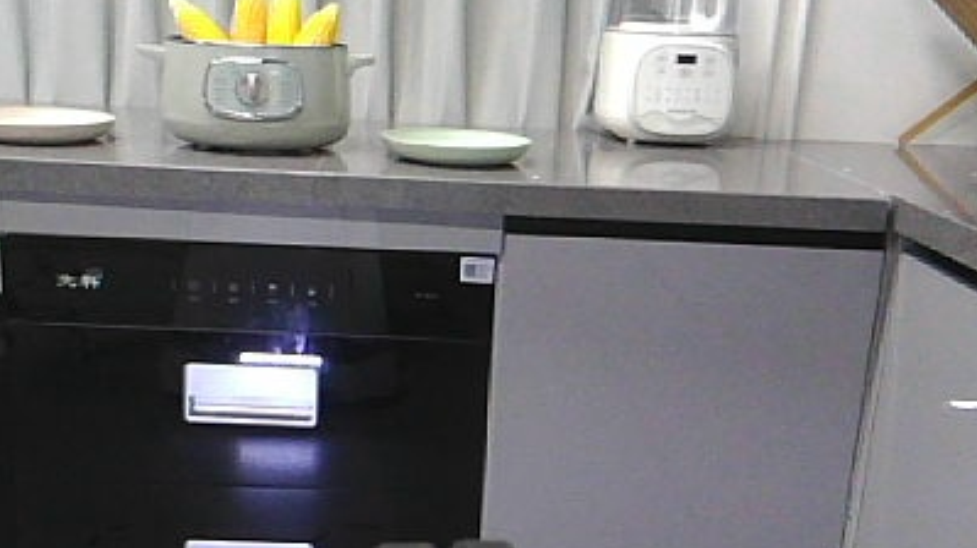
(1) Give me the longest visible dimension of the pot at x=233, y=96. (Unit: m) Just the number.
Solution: 0.24
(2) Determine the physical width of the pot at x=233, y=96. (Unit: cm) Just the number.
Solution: 13
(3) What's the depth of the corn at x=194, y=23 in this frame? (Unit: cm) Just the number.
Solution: 161
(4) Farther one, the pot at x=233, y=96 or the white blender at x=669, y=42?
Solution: white blender
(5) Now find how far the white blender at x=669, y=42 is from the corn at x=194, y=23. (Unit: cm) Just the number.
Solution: 70
